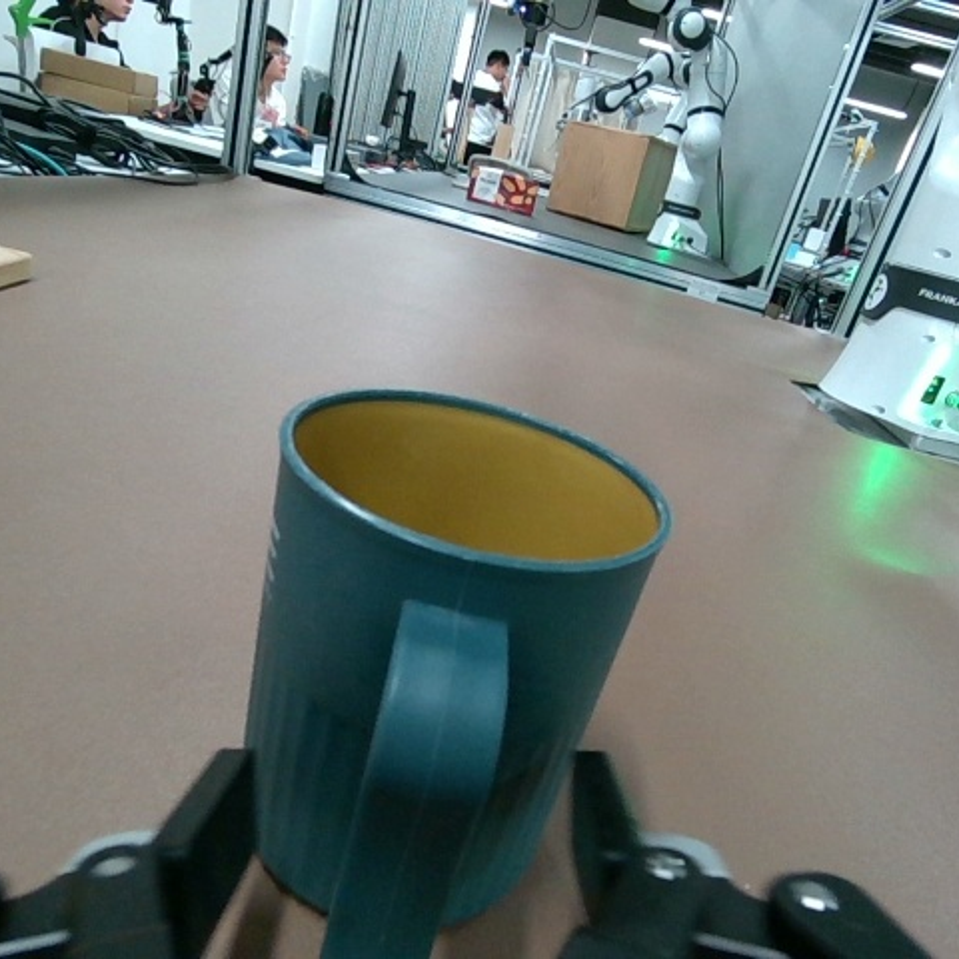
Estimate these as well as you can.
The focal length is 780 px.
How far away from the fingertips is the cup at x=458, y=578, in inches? Close to 2.5 inches.
